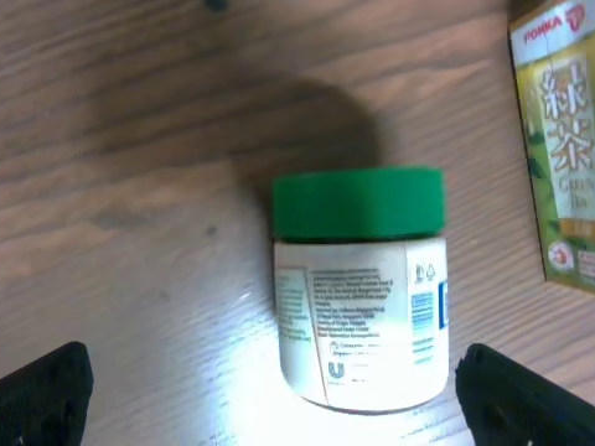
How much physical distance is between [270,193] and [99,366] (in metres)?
0.12

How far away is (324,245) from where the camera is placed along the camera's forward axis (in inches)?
5.46

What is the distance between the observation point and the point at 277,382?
0.20 metres

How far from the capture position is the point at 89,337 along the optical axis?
0.18 meters

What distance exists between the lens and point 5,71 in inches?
6.75

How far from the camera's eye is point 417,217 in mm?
137

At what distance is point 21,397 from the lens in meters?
0.07

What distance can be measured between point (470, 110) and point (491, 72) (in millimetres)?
22

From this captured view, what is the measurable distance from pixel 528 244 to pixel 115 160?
0.683 feet

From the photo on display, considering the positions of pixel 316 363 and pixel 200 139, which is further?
pixel 200 139

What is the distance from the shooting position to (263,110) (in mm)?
189

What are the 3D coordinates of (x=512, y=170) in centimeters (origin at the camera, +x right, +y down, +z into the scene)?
(10.8, -2.7, 20.9)

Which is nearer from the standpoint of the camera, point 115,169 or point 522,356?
point 115,169

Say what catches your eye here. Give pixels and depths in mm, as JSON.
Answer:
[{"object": "jar", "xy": [360, 309], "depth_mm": 135}, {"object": "small barcode", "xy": [425, 304], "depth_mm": 139}]

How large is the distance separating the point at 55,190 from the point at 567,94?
23.0 cm

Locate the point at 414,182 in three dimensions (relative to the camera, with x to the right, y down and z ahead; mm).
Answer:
(39, -13, 136)

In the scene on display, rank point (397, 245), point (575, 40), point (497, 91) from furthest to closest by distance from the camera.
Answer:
point (497, 91), point (575, 40), point (397, 245)

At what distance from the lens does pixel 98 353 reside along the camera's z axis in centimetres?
18.4
